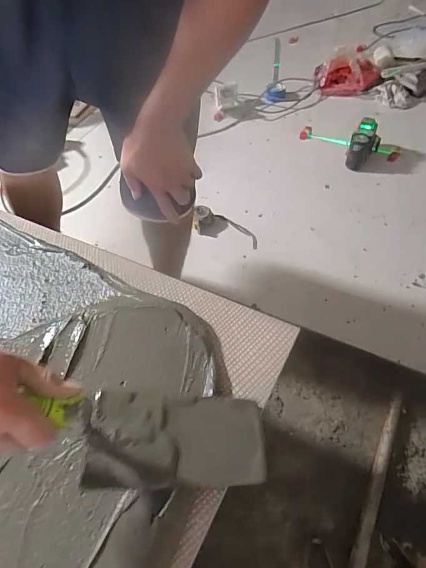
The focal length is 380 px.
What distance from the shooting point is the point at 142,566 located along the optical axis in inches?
13.58

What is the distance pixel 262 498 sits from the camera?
0.710 metres

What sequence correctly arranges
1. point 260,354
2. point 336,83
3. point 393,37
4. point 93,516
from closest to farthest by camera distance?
1. point 93,516
2. point 260,354
3. point 336,83
4. point 393,37

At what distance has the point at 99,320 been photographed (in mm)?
496

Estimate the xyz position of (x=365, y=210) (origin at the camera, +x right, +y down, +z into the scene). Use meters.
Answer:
(0.432, -0.208, 1.069)

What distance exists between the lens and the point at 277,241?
103.0cm

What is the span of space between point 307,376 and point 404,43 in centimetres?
154.5

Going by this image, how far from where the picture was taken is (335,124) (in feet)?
4.681

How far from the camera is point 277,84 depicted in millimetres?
1468

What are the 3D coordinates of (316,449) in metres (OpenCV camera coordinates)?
(0.208, 0.333, 0.759)

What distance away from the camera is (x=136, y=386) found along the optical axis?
453 millimetres

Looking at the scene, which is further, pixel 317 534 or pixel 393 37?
pixel 393 37

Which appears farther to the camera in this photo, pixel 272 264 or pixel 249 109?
pixel 249 109

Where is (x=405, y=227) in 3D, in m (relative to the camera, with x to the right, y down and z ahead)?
(0.517, -0.152, 1.018)

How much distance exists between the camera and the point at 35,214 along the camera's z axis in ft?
2.656

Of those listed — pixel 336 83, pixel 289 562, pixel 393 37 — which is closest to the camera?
pixel 289 562

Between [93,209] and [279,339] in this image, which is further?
[93,209]

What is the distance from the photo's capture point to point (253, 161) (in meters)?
1.251

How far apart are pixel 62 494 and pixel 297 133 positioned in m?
1.286

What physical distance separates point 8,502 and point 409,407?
767 millimetres

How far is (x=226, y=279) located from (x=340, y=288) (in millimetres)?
281

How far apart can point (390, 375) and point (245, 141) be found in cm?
88.2

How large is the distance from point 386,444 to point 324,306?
311 millimetres
